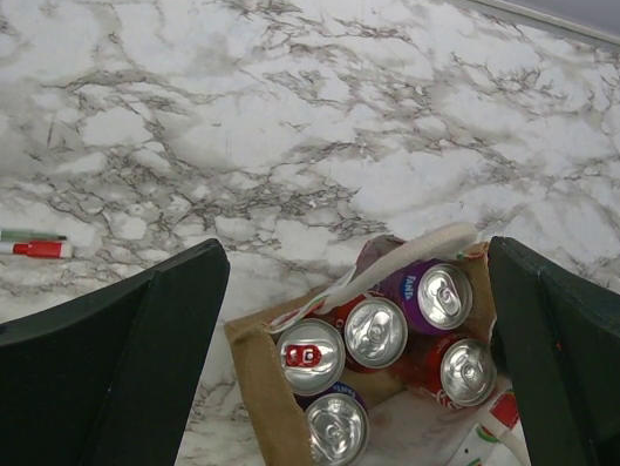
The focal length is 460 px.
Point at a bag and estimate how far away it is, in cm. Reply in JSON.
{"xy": [413, 431], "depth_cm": 40.6}
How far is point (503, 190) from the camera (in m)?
0.591
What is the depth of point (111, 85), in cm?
44.2
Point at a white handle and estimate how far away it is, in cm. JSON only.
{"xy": [443, 242], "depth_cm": 24.1}
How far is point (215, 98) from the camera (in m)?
0.478
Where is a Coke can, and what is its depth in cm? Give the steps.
Pixel: (449, 369)
Endpoints: (434, 399), (467, 334)
Size in pixels = √((467 - 434)² + (399 - 334)²) = 73 px
Actual size ≈ 5.9 cm
Distance from the camera = focal length × actual size / size in pixels = 460 × 5.9 / 73 = 37.2 cm
